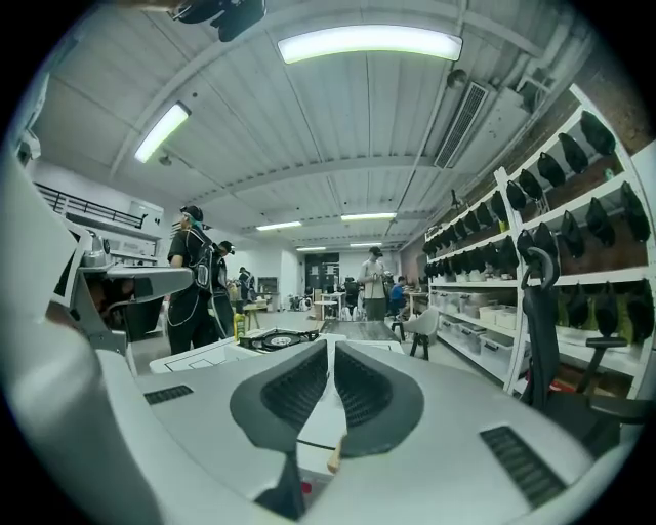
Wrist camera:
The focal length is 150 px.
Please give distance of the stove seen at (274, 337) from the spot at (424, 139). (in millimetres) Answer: The Euclidean distance from the stove seen at (274, 337) to the spot at (424, 139) measures 2368 millimetres.
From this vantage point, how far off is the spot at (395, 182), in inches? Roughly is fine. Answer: In this image, the depth of the spot at (395, 182) is roughly 105 inches.
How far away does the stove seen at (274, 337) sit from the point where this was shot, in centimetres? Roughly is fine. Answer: The camera sees the stove seen at (274, 337) at a depth of 51 centimetres.
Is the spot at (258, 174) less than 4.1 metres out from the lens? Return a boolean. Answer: True
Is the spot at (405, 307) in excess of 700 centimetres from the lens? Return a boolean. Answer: False
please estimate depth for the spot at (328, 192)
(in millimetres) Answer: Relative to the camera, the spot at (328, 192) sits at a depth of 3088 millimetres.
